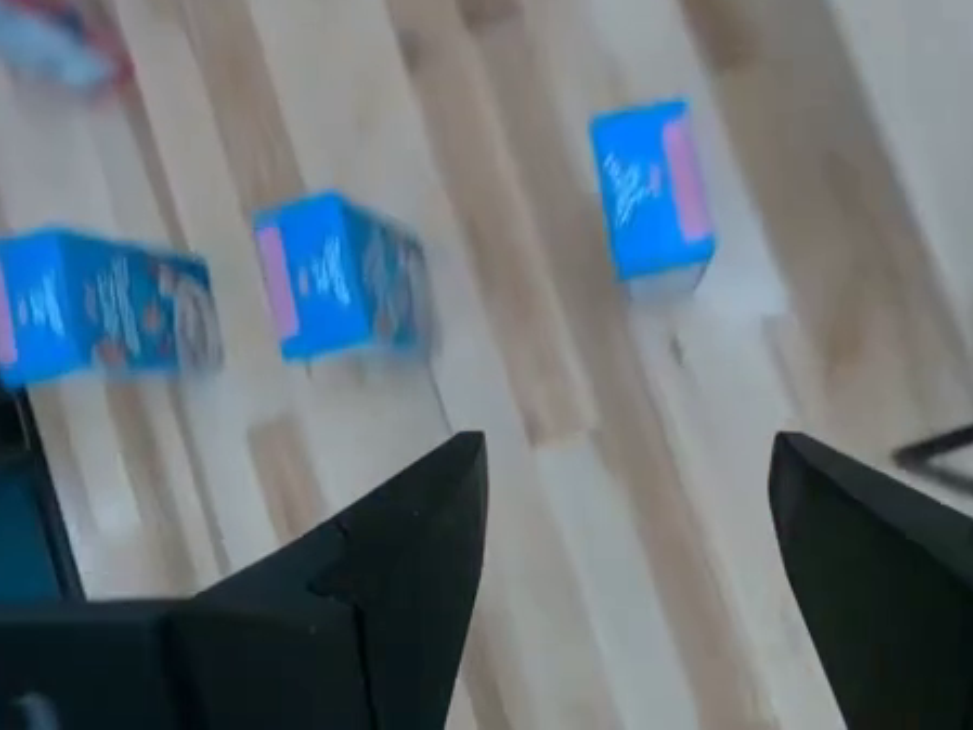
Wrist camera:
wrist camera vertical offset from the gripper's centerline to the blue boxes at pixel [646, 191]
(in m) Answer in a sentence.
In the gripper's frame, the blue boxes's up/down displacement from the approach line is 0.011 m up.
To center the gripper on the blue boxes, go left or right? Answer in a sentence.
From the hand's current position, the blue boxes are to the right.
